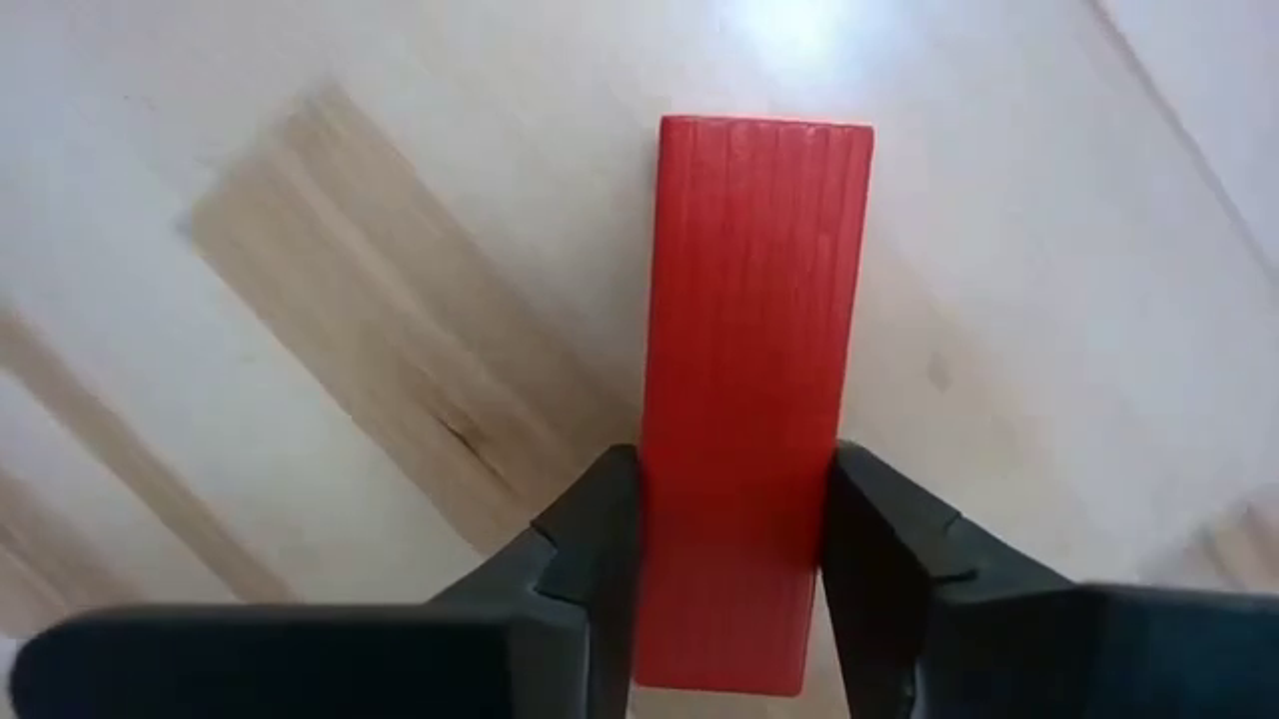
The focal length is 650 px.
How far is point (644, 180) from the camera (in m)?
0.095
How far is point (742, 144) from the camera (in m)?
0.080
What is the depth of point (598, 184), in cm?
9.5
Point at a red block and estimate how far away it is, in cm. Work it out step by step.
Location: (762, 178)
Edge pixels: (646, 398), (837, 412)
Size in the image = √((837 - 646)² + (412 - 398)²) = 192 px
Real size ≈ 2.6 cm
Depth = focal length · real size / size in the image = 650 · 2.6 / 192 = 8.8 cm
